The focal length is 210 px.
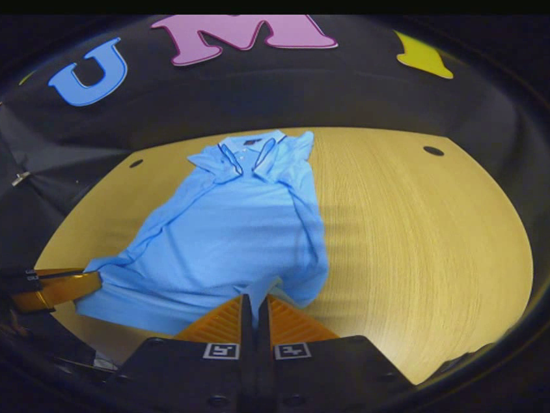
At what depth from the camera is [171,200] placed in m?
0.381

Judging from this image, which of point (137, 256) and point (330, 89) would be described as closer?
point (137, 256)

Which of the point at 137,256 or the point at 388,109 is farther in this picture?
the point at 388,109

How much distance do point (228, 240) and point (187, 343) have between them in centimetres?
23.8

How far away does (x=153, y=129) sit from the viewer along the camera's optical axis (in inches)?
23.01

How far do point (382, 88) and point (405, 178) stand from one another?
30.2 cm

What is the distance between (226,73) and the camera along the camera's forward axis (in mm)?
425

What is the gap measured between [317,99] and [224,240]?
18.80 inches

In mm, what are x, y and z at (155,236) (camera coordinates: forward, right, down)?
(310, -205, 58)

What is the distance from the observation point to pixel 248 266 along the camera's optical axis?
25.4cm

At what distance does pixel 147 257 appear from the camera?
0.270m

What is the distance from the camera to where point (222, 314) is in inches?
3.80

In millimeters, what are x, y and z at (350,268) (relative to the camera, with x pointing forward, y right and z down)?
(235, 95, 85)

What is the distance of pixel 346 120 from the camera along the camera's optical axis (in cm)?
54.3

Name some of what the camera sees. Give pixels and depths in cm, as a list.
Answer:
- table [421,237]: 25.0 cm
- shirt [232,237]: 29.8 cm

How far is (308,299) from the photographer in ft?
0.672

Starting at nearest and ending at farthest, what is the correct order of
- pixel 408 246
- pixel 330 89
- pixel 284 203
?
pixel 408 246, pixel 284 203, pixel 330 89

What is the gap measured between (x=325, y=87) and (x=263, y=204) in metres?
0.398
